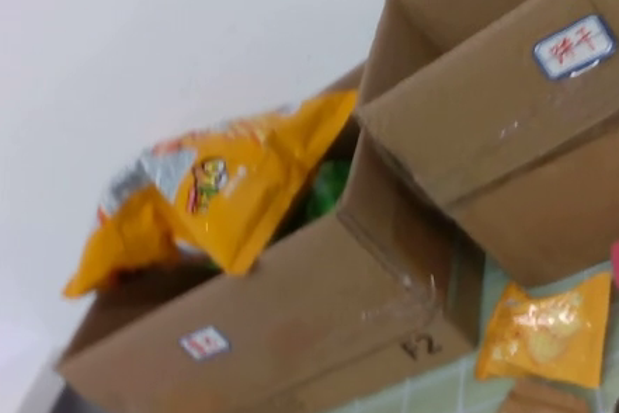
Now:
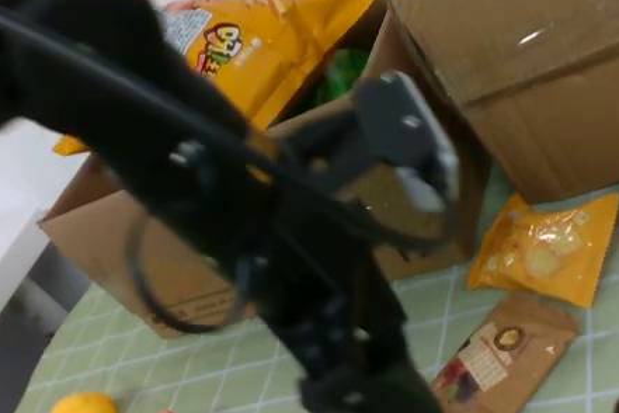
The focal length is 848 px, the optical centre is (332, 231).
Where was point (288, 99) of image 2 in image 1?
[278, 219]
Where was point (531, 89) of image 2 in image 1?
[507, 182]
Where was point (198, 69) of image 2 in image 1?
[190, 205]
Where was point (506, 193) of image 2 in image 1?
[502, 280]
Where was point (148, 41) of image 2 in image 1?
moved
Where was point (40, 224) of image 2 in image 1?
[54, 367]
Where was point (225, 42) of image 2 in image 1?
[212, 176]
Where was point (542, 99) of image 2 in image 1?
[519, 190]
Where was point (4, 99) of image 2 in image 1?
moved
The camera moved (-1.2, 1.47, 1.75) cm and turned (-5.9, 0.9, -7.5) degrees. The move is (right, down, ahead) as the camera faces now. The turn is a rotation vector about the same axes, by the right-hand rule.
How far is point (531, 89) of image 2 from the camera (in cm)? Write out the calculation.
In image 1: (507, 182)
Lens distortion: small
With the camera's turn undone = (507, 182) rotated by (5.9, -0.9, 7.5) degrees = (506, 117)
Shift in y = 117 - 89 = 28 px
Pixels from centre = 117 - 231 = -114 px
Depth = (focal length × move down - pixels from centre × move ahead) / shift = (848 × 1.47 - (-114) × 1.75) / 28 = (1246.56 - (-199.5)) / 28 = 1446.06 / 28 = 51.6 cm
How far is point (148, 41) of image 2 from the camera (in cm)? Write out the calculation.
In image 1: it moved, so can't triangulate
Depth ≈ 32.0 cm
